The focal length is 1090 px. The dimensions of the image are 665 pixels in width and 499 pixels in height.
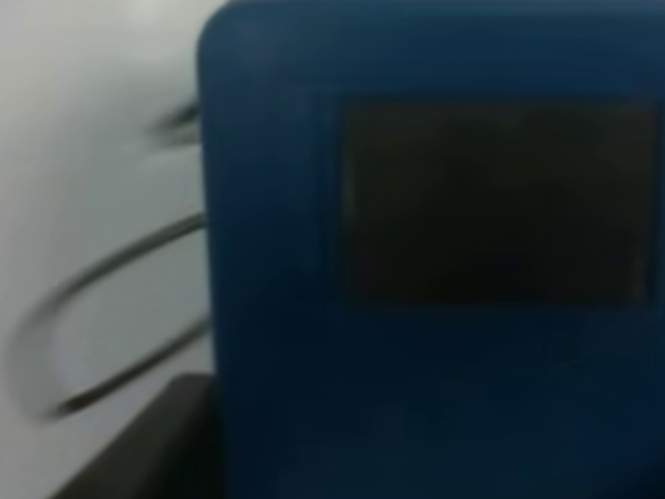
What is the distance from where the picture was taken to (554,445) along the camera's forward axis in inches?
4.03

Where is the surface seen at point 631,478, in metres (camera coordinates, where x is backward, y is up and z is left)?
(-0.103, -0.022, -0.028)

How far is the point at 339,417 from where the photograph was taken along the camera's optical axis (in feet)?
0.34

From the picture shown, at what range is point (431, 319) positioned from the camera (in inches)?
3.94

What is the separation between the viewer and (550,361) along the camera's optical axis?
10.0 centimetres

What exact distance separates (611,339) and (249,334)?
33 millimetres

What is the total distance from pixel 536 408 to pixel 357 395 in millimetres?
17

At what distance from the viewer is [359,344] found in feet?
0.33

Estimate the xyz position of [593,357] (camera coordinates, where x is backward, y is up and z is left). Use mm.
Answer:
(-100, -10, -24)

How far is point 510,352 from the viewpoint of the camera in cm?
10.0

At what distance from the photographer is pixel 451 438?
0.337 ft

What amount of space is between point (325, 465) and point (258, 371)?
11 mm

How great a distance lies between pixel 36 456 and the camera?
21.3 centimetres

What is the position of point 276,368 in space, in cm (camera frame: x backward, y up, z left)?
(-10.3, -1.1, 0.5)

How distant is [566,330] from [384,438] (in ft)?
0.07

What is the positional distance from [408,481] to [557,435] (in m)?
0.01

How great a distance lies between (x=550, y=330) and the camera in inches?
3.92
